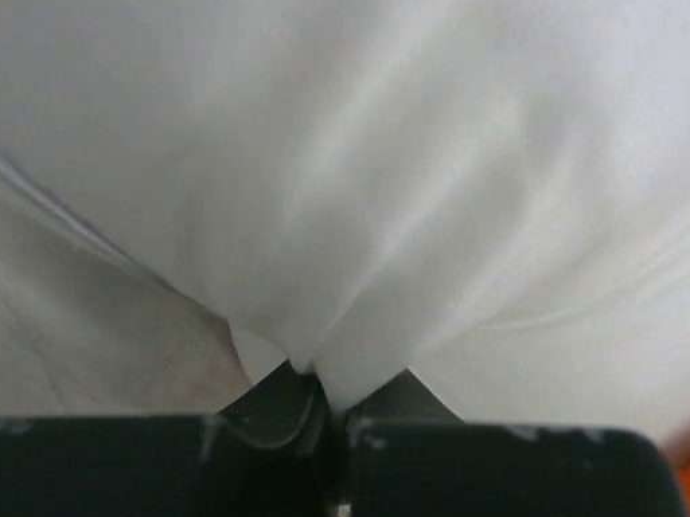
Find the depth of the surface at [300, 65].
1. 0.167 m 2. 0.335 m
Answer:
1
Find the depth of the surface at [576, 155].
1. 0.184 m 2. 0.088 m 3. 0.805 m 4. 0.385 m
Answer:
1
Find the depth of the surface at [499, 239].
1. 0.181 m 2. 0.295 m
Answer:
1
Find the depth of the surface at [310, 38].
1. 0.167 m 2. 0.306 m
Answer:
1
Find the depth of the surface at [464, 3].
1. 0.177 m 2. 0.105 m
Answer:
1
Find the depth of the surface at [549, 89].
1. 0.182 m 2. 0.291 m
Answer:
1
